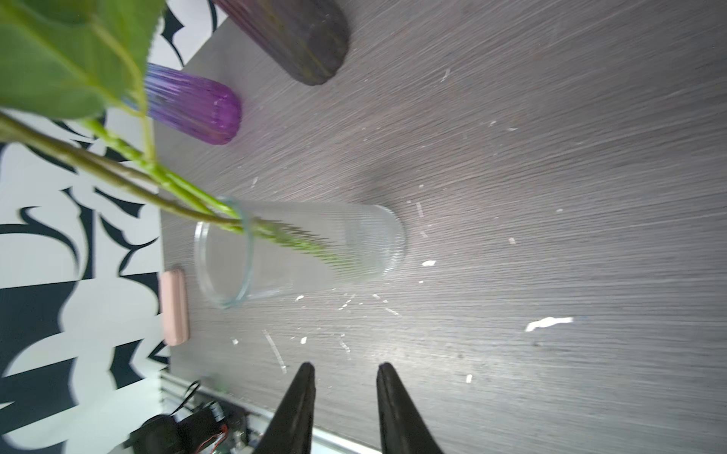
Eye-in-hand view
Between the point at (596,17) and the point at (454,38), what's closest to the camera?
the point at (596,17)

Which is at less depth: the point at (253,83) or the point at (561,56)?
the point at (561,56)

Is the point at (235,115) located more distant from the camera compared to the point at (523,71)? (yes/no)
yes

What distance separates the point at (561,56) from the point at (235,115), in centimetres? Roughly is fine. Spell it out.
forty-eight centimetres

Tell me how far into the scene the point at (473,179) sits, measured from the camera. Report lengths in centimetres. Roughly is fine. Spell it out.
twenty-six centimetres

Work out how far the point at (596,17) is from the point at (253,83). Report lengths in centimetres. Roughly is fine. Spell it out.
forty-eight centimetres

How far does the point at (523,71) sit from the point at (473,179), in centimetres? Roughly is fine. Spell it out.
ten centimetres

